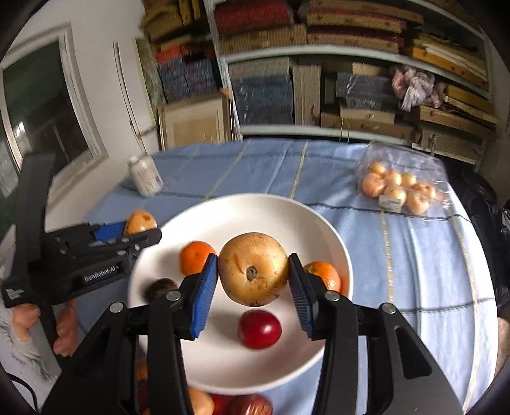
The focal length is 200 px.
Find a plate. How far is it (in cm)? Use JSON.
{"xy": [218, 365], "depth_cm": 14.3}
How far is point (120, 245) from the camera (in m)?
0.133
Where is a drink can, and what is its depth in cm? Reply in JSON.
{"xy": [144, 172], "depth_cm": 37.7}
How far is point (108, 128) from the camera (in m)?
1.010
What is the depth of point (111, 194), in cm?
45.2
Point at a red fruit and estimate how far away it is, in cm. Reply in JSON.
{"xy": [259, 330], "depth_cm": 14.1}
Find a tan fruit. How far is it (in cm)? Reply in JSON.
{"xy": [252, 261], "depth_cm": 10.6}
